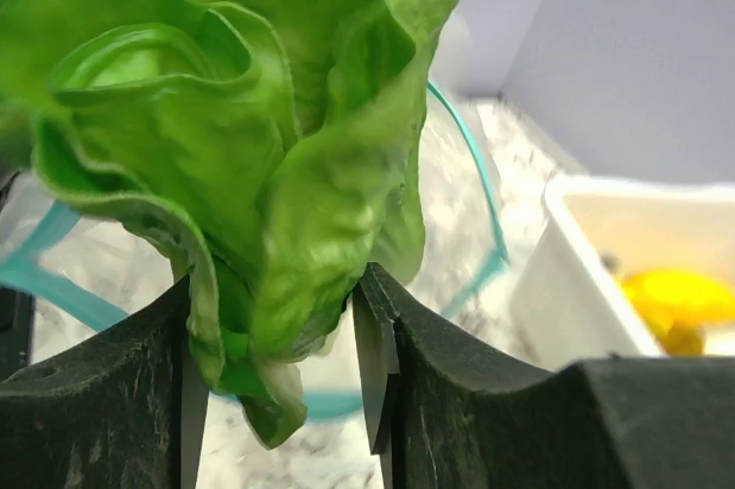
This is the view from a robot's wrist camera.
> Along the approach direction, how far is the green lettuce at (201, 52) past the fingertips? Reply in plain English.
In the pointing direction, the distance still to close between the jaws and the green lettuce at (201, 52) is 0.8 cm.
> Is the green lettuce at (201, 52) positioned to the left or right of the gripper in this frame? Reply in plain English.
Relative to the end effector, the green lettuce at (201, 52) falls on the left.
